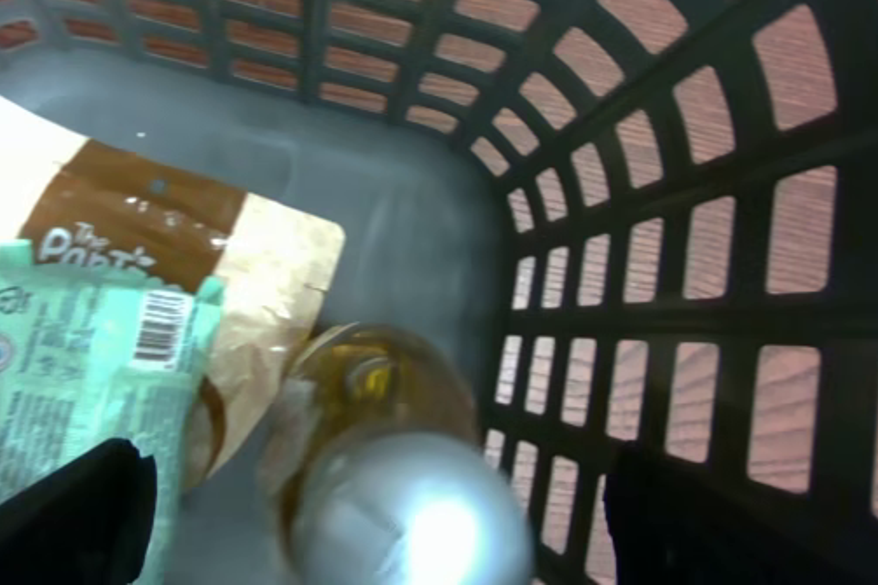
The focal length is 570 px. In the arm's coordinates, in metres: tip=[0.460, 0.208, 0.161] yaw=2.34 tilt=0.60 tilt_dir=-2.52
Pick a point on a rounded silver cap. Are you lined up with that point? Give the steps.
Rounded silver cap: pixel (412, 517)
Going straight down, the gripper lands at: (355, 472)
Offset right in the image ≈ 0.005 m
Offset up in the image ≈ 0.001 m
Image right, in the arm's axes = (cos(yaw), sin(yaw)) = (cos(2.34), sin(2.34)) = (-0.696, 0.718)
Image up, in the arm's axes = (-sin(yaw), cos(yaw)) = (-0.718, -0.696)
Move = offset right × image right + offset up × image up = 0.005 × (-0.696, 0.718) + 0.001 × (-0.718, -0.696) = (-0.004, 0.003) m
New position = tip + move = (0.460, 0.208) + (-0.004, 0.003) = (0.456, 0.211) m
Distance to move = √((-0.004)² + 0.003²) = 0.005 m
Lined up (within 0.02 m)? 0.005 < 0.02, so yes
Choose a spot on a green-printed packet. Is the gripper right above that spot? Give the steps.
Green-printed packet: pixel (82, 369)
Going straight down, the gripper lands at: (355, 472)
Offset right in the image ≈ -0.080 m
Offset up in the image ≈ 0.014 m
Image right, in the arm's axes = (cos(yaw), sin(yaw)) = (cos(2.34), sin(2.34)) = (-0.696, 0.718)
Image up, in the arm's axes = (-sin(yaw), cos(yaw)) = (-0.718, -0.696)
Move = offset right × image right + offset up × image up = -0.080 × (-0.696, 0.718) + 0.014 × (-0.718, -0.696) = (0.046, -0.067) m
New position = tip + move = (0.460, 0.208) + (0.046, -0.067) = (0.506, 0.141) m
Distance to move = √(0.046² + (-0.067)²) = 0.081 m
Lined up (within 0.02 m)? 0.081 ≥ 0.02, so no
